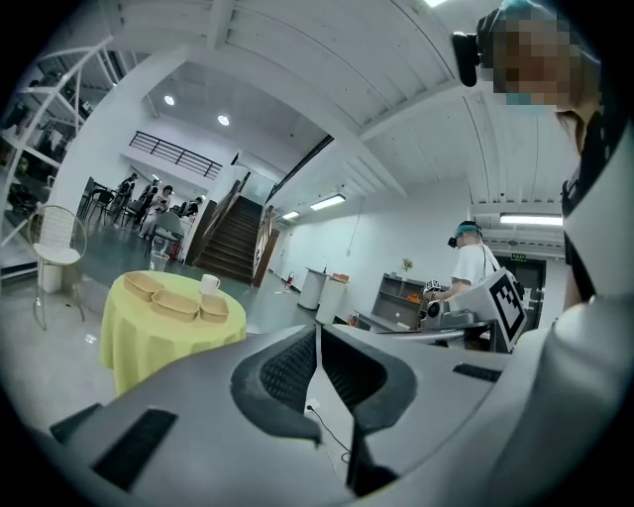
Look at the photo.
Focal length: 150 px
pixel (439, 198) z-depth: 1.68 meters
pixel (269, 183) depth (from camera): 7.32 meters
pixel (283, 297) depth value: 2.97 meters
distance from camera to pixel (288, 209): 5.38 meters
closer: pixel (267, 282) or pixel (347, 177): pixel (347, 177)
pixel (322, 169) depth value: 2.47 meters
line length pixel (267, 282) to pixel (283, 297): 1.04 meters
